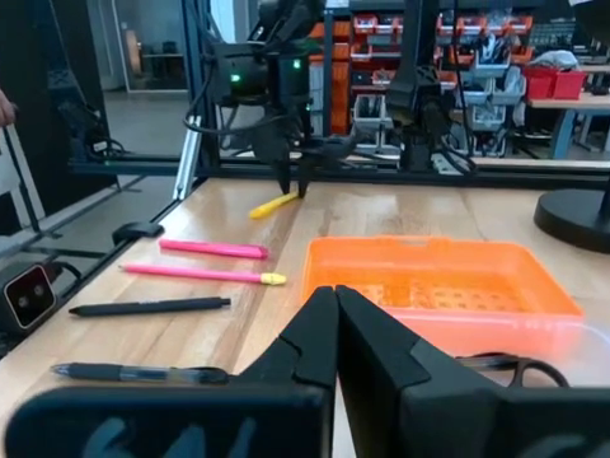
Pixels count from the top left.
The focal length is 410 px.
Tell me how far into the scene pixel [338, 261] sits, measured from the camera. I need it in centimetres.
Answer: 43.7 cm
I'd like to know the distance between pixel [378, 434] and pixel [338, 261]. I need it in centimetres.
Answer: 36.9 cm
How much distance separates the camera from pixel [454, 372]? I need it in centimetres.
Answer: 6.2 cm
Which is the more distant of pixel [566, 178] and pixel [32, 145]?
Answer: Pixel [32, 145]
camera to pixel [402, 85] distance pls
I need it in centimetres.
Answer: 62.8 cm
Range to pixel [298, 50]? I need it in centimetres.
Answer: 51.6 cm
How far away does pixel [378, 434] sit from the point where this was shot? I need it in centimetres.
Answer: 6.9 cm
